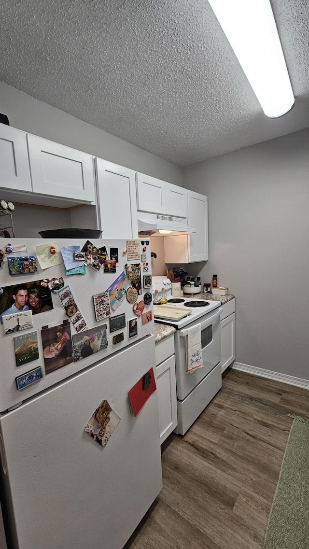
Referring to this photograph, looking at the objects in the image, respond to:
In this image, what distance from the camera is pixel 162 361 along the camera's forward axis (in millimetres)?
1556

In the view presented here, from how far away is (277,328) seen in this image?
8.04 feet

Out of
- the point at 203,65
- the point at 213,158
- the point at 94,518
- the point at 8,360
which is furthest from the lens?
the point at 213,158

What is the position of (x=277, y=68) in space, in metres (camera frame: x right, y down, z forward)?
(0.68, -1.13, 1.25)

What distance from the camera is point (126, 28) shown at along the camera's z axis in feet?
3.59

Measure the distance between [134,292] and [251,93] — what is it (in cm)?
164

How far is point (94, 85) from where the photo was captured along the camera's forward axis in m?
1.44

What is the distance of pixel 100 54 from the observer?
48.2 inches

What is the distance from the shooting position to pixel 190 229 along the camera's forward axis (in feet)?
7.55

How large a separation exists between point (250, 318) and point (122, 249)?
2.07 metres

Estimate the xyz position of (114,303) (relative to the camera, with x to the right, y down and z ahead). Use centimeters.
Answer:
(-18, 13, 102)

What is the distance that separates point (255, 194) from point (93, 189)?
1.78 metres

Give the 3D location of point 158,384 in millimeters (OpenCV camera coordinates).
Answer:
(27, 729, 1512)

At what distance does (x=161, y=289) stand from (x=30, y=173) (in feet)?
5.20

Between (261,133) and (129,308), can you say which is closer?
(129,308)

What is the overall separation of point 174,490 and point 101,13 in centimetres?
258

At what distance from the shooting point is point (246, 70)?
1237mm

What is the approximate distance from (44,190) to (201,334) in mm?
1562

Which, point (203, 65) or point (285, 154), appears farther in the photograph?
point (285, 154)

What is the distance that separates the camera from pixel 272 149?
2.29 meters

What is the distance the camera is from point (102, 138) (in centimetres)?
198

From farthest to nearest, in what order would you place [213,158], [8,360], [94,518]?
1. [213,158]
2. [94,518]
3. [8,360]

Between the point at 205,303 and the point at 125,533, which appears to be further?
the point at 205,303
